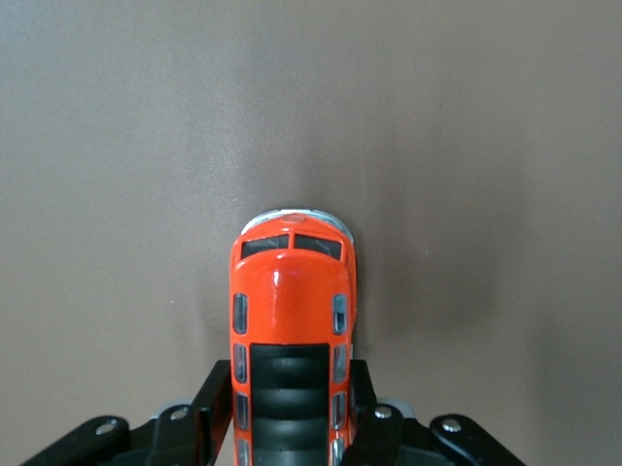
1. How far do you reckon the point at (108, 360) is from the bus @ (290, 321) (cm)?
approx. 10.5 centimetres
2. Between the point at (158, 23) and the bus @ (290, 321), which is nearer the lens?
the bus @ (290, 321)
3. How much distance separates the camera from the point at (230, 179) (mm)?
approx. 163 millimetres
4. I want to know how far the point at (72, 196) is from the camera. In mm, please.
approx. 163 millimetres
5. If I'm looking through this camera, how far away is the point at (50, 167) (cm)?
approx. 16.1 centimetres
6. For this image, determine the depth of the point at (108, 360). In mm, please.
approx. 172 millimetres
